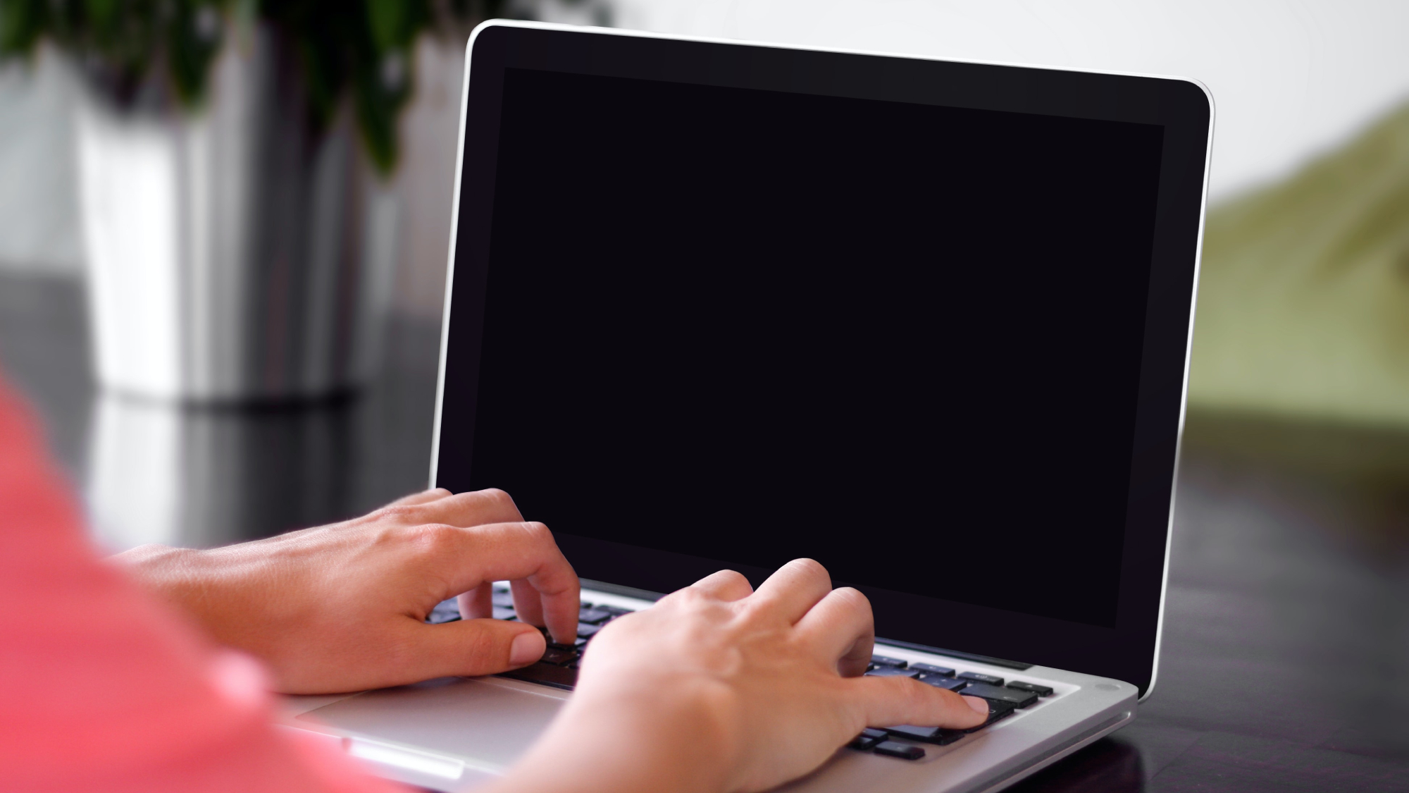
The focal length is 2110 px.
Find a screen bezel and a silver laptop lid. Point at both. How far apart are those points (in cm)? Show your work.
Screen bezel: at (916, 88), depth ≈ 85.8 cm
Silver laptop lid: at (833, 328), depth ≈ 87.0 cm
Difference across the image ≈ 10.2 cm
Depth difference = 87.0 - 85.8 = 1.2 cm
Total distance = √(difference across the image² + depth difference²) = √(10.2² + 1.2²) = 10.3 cm
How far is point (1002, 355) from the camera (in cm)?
84.0
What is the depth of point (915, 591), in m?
0.849
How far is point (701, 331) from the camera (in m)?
0.894
